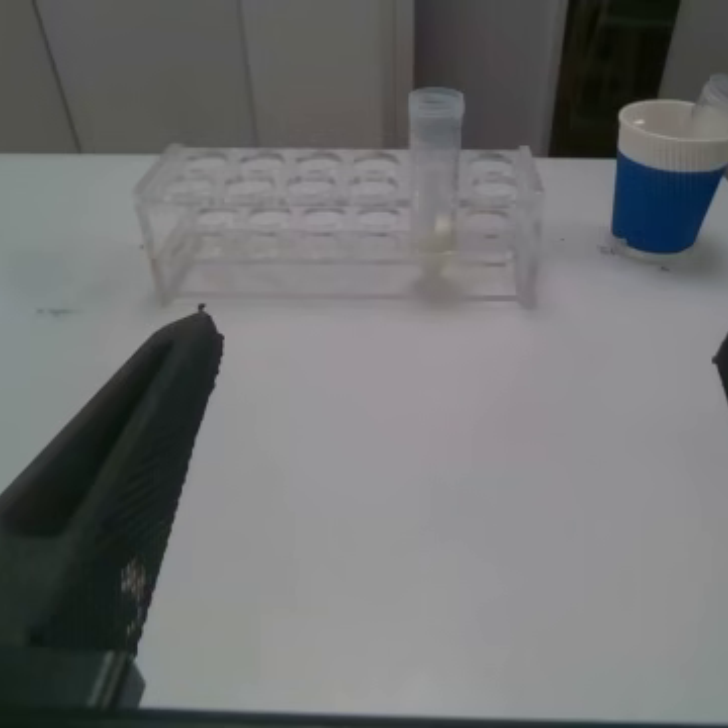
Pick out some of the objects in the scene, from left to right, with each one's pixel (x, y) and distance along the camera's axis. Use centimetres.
1. clear test tube rack: [215, 221], 39.3 cm
2. clear plastic test tube: [435, 114], 35.5 cm

